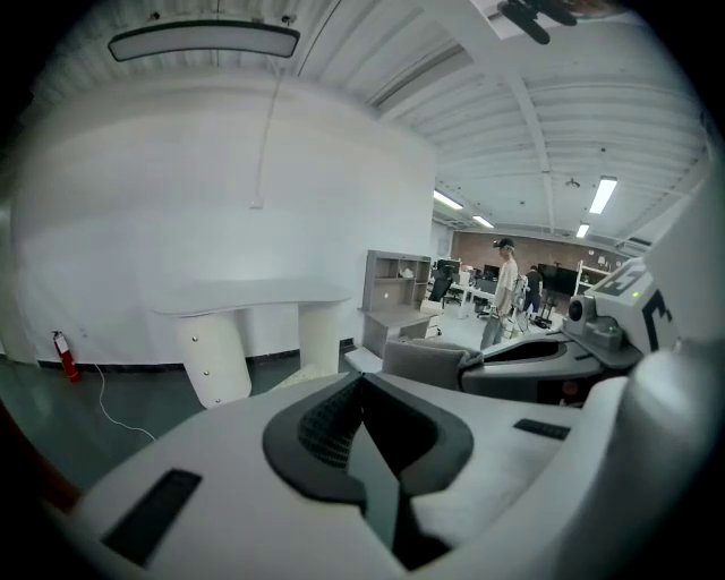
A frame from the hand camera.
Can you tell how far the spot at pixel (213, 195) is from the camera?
88.7 cm
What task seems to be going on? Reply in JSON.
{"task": "unclear", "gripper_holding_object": null, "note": "A person wearing a headset stands in the background, possibly operating a robot remotely"}
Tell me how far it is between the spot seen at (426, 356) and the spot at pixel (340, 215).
152.4 cm
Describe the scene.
A fisheye view shows a large indoor workspace with white walls, a ribbed white ceiling and a dark floor. Pale robot parts with black trim fill the foreground, with a white curved-top table and a grey desk with shelves beyond them. In the background on the right, people stand near desks and monitors.
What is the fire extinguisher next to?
The red fire extinguisher is on the floor next to the white wall.
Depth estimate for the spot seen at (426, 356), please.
14.1 cm
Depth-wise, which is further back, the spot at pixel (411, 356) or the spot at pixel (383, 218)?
the spot at pixel (383, 218)
